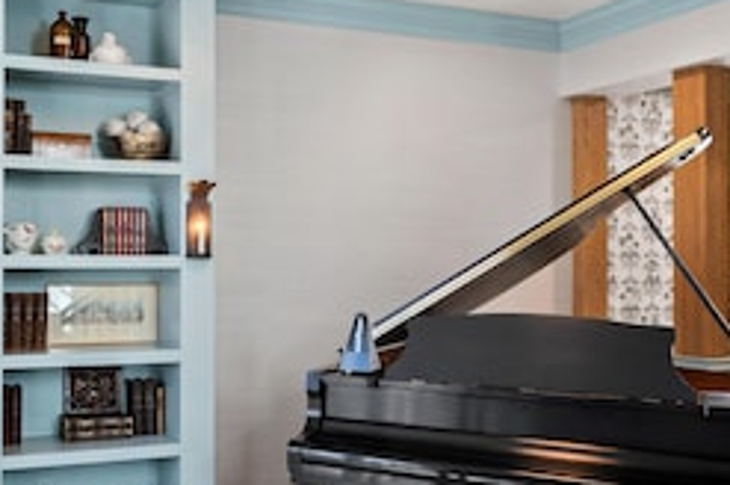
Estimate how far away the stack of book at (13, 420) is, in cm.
362.1
